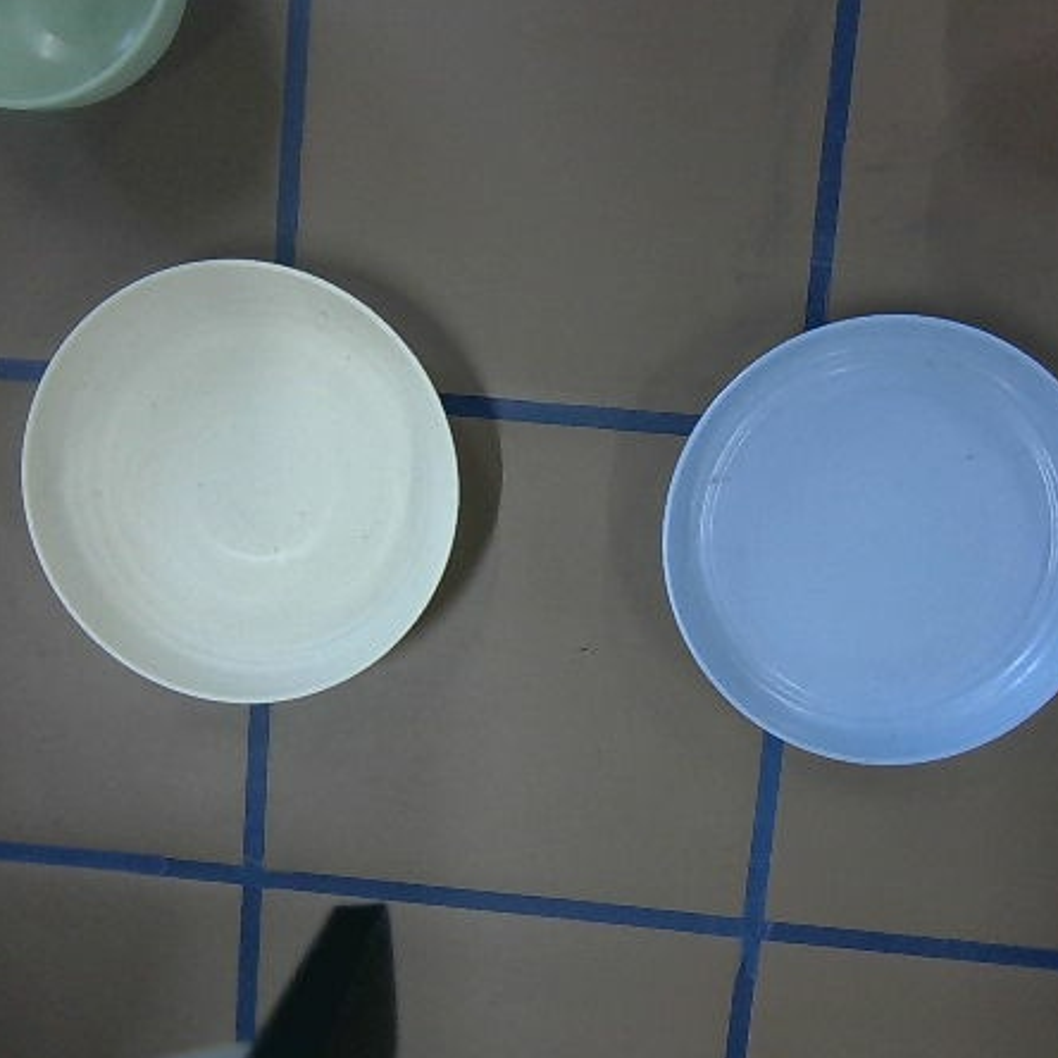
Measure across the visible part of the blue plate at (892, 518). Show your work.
Physical size ≈ 20.3 cm
Edge pixels: (892, 315), (892, 761)
Size in the image = 761 − 315 = 446 px
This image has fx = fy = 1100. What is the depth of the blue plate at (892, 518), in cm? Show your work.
Depth = focal length × physical size ÷ size in the image = 1100 × 20.3 ÷ 446 = 50.1 cm
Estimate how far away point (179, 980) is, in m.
0.55
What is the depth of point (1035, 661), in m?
0.50
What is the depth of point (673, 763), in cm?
52.9
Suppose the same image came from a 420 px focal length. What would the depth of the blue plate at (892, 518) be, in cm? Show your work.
Depth = focal length × physical size ÷ size in the image = 420 × 20.3 ÷ 446 = 19.1 cm
